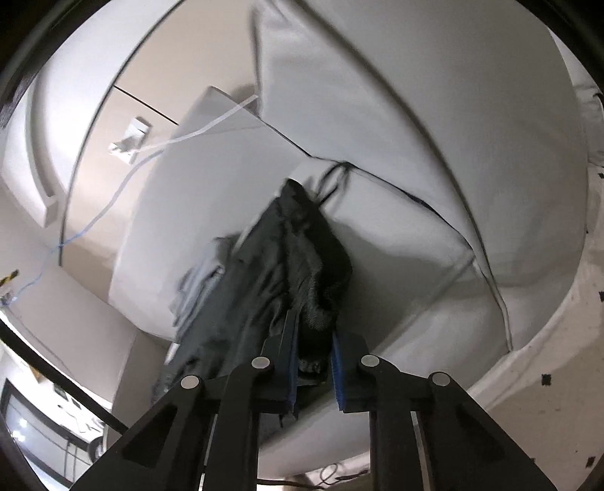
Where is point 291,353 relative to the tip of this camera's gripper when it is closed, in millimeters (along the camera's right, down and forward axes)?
(-7, 0, -45)

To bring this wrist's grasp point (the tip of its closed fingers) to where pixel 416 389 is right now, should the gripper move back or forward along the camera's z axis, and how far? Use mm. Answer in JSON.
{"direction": "back", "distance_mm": 67}

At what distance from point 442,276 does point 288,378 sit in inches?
5.34

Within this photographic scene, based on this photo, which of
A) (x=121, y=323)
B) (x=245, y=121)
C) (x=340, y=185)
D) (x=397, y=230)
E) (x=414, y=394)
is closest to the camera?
(x=414, y=394)

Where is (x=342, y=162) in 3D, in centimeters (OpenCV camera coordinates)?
(6.2, -16.6, 37.8)

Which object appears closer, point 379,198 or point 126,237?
point 379,198

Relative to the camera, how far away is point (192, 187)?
688 millimetres

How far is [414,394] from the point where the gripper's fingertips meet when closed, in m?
0.08

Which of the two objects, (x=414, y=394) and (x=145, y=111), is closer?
(x=414, y=394)

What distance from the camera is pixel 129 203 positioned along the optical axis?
0.82m

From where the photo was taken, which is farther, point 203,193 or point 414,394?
point 203,193

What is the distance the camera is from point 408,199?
220mm

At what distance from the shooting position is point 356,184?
1.051ft

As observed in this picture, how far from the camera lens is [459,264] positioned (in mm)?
143

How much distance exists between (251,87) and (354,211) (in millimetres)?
755

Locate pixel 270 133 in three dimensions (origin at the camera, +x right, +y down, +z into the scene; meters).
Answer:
(-0.112, -0.385, 0.644)

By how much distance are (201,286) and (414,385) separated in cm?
66.0

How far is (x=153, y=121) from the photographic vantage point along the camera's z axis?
67.6 centimetres

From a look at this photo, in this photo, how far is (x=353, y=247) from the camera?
251 mm

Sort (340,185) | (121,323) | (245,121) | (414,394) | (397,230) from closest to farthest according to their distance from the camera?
(414,394), (397,230), (340,185), (245,121), (121,323)

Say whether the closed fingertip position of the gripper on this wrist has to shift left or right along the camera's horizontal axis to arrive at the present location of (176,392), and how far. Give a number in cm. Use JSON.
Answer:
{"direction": "left", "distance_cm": 4.3}

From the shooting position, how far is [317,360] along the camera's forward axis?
0.10m

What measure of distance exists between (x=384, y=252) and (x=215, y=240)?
62.0 centimetres

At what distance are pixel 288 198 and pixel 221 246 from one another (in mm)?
366

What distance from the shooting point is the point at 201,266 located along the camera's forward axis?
2.279 ft

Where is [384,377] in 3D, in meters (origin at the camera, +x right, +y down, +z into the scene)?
(0.026, 0.039, 0.066)

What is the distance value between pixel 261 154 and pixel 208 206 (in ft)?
0.80
